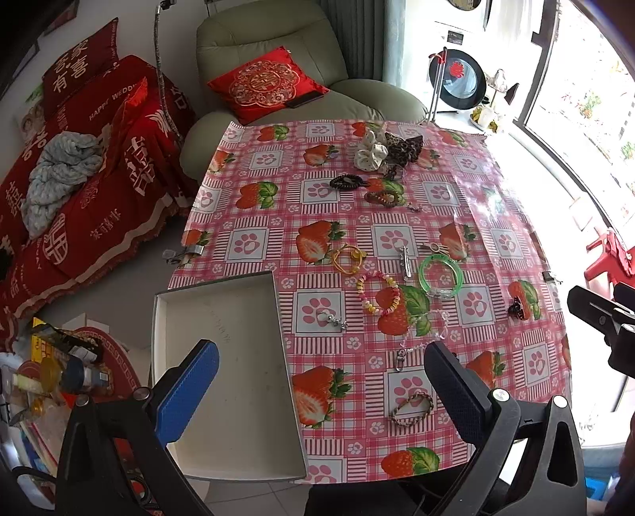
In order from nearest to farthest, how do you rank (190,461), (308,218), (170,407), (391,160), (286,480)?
(170,407) < (286,480) < (190,461) < (308,218) < (391,160)

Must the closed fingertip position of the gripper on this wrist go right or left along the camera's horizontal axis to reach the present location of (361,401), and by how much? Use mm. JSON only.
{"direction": "right", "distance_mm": 55}

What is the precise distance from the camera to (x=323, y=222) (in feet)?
1.41

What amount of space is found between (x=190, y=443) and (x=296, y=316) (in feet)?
0.87

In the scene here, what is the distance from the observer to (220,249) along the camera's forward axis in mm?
419

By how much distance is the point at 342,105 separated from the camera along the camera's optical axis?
80.3 centimetres

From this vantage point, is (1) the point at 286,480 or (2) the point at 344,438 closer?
(1) the point at 286,480

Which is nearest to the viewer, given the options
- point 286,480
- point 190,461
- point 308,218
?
point 286,480

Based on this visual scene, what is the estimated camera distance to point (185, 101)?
1.10 meters

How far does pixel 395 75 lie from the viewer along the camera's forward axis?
89.9cm

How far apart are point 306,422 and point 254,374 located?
0.10 m

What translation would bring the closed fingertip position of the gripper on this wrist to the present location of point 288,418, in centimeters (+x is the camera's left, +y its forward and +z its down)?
(4.2, 15.0, 16.0)

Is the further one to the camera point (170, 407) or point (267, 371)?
point (267, 371)

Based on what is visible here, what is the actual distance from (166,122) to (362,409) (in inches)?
45.01

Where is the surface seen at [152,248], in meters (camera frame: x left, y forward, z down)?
(0.887, 1.078, -0.122)

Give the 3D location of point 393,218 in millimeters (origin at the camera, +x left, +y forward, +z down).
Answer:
(-134, 426, -96)

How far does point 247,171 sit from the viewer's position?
514 millimetres

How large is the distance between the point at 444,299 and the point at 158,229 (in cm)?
119.1

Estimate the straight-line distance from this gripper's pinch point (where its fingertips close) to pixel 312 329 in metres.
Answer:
0.22

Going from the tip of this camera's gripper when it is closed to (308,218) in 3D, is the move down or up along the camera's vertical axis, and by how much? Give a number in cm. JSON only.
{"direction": "up", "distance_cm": 13.2}

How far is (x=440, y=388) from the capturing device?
0.09 metres

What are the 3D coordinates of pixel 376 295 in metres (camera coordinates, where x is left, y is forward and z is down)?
(-0.085, 0.361, 0.036)

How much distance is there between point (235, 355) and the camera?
12.71 inches

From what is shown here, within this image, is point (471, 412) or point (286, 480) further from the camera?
point (286, 480)

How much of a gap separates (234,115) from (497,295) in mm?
1116

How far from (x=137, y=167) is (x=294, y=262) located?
863 mm

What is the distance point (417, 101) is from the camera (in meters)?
0.78
